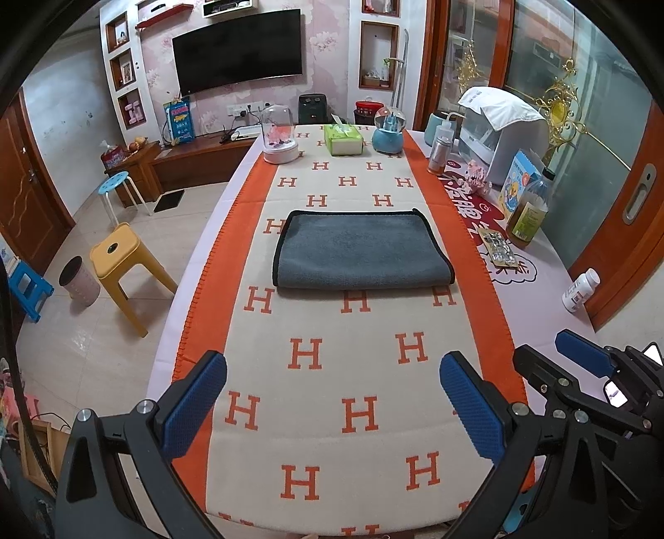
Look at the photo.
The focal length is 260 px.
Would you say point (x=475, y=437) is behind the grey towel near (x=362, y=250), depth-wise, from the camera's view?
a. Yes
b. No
b
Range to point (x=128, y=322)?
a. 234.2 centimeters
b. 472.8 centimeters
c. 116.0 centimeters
c
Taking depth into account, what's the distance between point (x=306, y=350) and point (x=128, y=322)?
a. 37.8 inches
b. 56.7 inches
b
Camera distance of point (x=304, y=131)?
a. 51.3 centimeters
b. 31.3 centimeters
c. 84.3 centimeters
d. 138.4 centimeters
c
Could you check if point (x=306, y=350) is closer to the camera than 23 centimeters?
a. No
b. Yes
a
